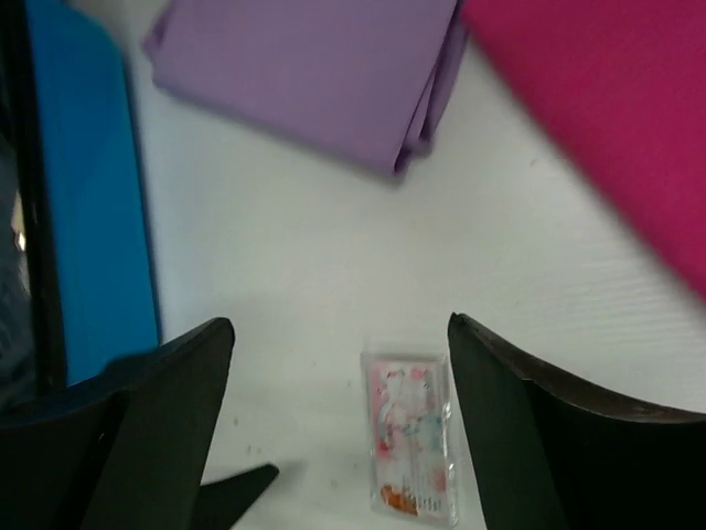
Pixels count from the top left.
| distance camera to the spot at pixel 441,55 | 27.5 cm. |
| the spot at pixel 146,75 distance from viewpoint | 44.0 cm. |
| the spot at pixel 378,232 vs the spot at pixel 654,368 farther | The spot at pixel 378,232. |
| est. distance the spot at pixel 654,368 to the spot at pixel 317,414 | 23.5 cm. |
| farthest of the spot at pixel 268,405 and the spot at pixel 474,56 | The spot at pixel 268,405. |
